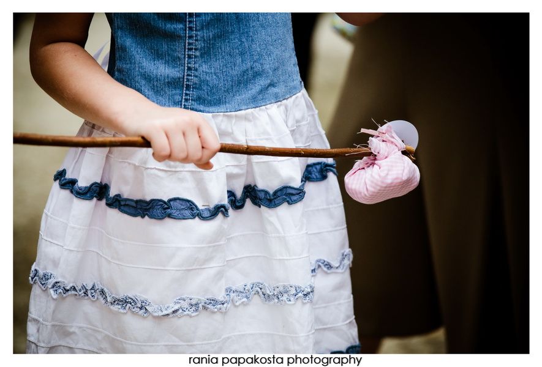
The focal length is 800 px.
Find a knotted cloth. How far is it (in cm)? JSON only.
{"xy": [382, 169], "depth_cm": 74.4}
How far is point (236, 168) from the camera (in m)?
0.750
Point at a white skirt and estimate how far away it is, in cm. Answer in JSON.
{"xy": [196, 246], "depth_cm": 71.8}
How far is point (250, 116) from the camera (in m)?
0.751
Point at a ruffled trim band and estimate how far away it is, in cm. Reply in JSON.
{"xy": [188, 303], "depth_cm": 72.3}
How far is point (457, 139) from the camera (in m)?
1.070
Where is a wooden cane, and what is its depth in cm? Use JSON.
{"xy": [225, 145], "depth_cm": 68.8}
